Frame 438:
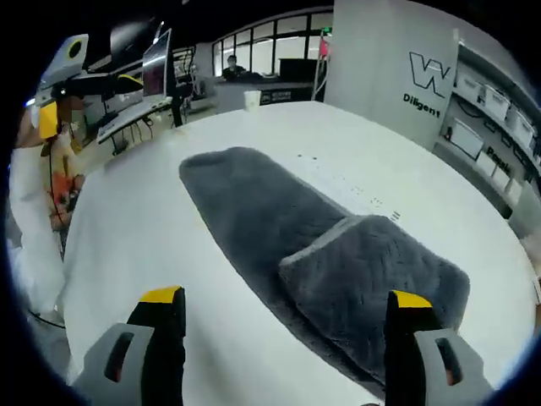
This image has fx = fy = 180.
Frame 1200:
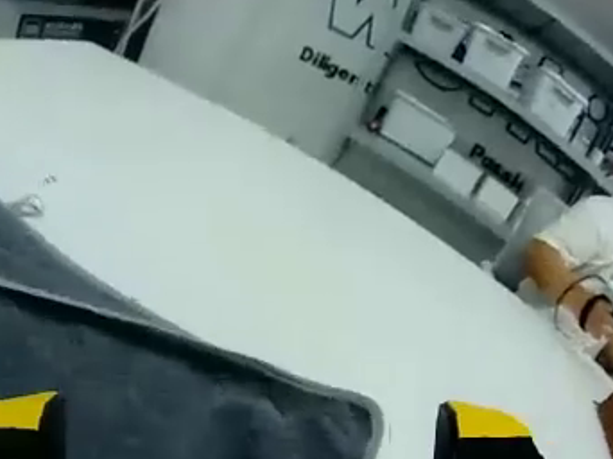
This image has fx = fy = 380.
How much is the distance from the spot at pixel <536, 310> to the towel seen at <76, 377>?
98 cm
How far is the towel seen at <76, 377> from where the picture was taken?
19 cm
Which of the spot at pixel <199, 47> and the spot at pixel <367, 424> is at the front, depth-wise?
the spot at pixel <367, 424>
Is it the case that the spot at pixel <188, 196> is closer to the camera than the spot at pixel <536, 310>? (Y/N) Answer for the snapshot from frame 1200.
Y
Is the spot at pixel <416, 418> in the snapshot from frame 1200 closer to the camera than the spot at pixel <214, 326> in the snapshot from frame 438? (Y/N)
N
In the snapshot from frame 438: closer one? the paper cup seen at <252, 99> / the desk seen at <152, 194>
the desk
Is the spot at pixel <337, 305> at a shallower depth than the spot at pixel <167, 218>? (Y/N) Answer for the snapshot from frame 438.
Y
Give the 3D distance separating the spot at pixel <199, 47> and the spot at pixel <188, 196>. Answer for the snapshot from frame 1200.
242 cm
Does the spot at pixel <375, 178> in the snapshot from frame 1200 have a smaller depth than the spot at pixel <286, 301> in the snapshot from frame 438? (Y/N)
N
